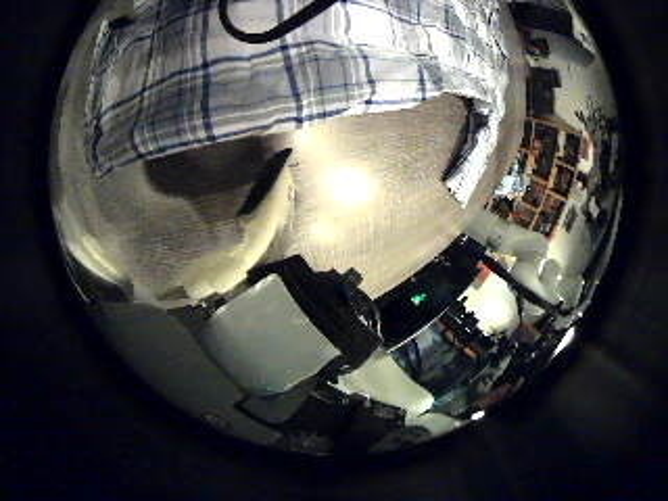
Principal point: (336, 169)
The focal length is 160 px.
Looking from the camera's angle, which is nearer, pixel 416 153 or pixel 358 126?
pixel 358 126

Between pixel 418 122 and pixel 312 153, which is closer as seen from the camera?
pixel 312 153

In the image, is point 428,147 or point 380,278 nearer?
point 428,147

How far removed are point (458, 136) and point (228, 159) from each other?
0.183 meters

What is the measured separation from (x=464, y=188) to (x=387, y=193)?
145 mm

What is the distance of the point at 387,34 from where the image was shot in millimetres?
70

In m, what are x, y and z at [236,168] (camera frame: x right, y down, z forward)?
(-0.046, 0.000, 0.066)

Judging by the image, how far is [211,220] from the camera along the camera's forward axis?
6.6 cm

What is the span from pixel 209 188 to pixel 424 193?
0.155m

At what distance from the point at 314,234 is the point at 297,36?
10.4cm

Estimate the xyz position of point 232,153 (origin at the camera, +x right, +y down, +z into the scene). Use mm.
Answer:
(-47, -7, 63)

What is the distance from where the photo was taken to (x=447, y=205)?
0.160m

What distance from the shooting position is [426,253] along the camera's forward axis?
183 mm

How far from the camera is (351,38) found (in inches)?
2.53

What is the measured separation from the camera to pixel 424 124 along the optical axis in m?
0.104

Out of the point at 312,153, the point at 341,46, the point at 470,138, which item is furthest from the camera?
the point at 470,138

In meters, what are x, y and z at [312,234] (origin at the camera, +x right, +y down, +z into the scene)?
(-0.015, 0.041, 0.094)

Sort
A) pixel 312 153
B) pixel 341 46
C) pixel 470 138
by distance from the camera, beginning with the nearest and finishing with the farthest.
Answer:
pixel 341 46
pixel 312 153
pixel 470 138

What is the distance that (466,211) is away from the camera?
0.207 m

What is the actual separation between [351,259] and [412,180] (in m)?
0.080

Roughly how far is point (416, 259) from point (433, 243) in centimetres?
3.2

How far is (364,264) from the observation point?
0.127 m

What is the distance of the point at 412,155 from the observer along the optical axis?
108mm
